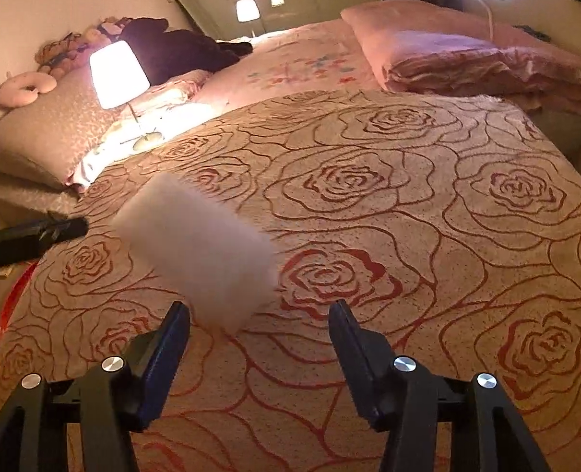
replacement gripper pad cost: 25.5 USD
Question: distance camera the spot at (378, 42)
Use millimetres. Reply in plain English.
Answer: Looking through the camera, the spot at (378, 42) is about 686 millimeters away.

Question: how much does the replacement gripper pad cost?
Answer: 25.5 USD

Question: I'm trying to tell which is farther from the camera, the beige bedspread at (430, 218) or the spot at (478, 59). Reply in plain English.
Answer: Comparing how far the beige bedspread at (430, 218) and the spot at (478, 59) are from the camera, the farther is the spot at (478, 59).

Question: What's the distance from my viewpoint to the spot at (99, 15) in millimetres? Reply in plain English.
Answer: From where the picture was taken, the spot at (99, 15) is about 1323 millimeters away.

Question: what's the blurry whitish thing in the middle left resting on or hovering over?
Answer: the rose-patterned bedspread

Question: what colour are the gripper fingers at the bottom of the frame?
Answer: The gripper fingers are black.

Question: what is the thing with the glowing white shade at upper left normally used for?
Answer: lighting a room

Question: The spot at (215, 304) or the spot at (430, 62), which one's closer? Reply in plain English.
Answer: Between the spot at (215, 304) and the spot at (430, 62), the nearer to the camera turns out to be the spot at (215, 304).

